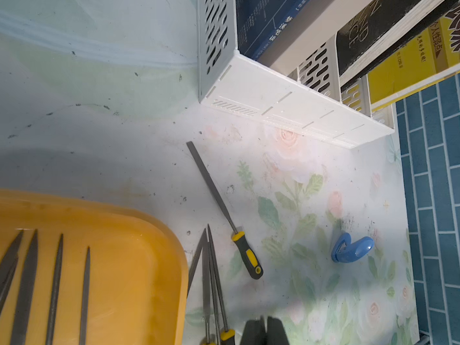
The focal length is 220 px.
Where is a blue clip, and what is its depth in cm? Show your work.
Pixel: (347, 252)
Endpoints: (334, 245), (367, 252)
Apparent size = sqrt((367 - 334)^2 + (252 - 245)^2) = 34 px
Physical size ≈ 5.5 cm
Distance = focal length * physical size / apparent size = 220 * 5.5 / 34 = 35.6 cm
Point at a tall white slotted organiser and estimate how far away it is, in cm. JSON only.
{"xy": [242, 88], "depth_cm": 25.0}
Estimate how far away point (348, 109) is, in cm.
30.9
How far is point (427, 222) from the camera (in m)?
0.627
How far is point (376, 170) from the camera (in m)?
0.530
